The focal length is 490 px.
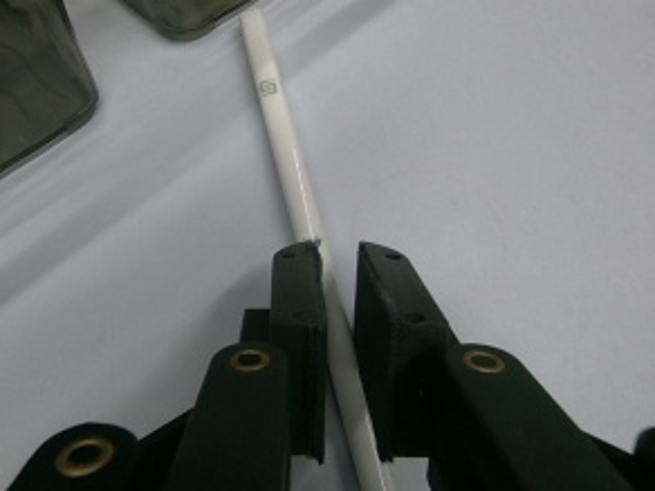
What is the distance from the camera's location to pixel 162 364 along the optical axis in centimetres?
10.5

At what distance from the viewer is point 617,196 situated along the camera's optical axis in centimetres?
13.5

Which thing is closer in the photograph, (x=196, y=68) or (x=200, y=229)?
(x=200, y=229)

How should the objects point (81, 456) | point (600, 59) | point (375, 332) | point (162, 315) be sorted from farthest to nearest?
point (600, 59) > point (162, 315) > point (375, 332) > point (81, 456)

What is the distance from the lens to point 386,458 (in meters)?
0.079

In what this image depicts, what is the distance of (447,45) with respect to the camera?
0.154 meters

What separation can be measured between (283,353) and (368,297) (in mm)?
24

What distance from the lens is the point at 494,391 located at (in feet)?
0.211

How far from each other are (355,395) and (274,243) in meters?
0.045

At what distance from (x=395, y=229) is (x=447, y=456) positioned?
0.212 feet

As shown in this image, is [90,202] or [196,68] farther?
[196,68]

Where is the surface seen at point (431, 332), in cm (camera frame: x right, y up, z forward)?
(1.5, -1.3, 7.3)

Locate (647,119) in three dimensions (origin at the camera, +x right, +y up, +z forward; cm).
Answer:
(9.3, 3.7, 14.8)

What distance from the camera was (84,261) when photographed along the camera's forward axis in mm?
113

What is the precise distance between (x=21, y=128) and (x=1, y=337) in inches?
2.02

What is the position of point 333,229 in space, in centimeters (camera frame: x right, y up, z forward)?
(0.1, 0.4, 12.3)

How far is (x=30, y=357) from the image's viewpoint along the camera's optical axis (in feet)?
0.335

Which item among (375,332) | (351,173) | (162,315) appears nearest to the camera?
(375,332)

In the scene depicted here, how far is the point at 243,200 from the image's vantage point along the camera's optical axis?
12.4 cm

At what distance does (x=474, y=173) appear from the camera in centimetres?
13.4

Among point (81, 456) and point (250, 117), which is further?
point (250, 117)

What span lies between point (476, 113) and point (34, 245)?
0.124 meters

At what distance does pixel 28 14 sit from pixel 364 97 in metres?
0.086
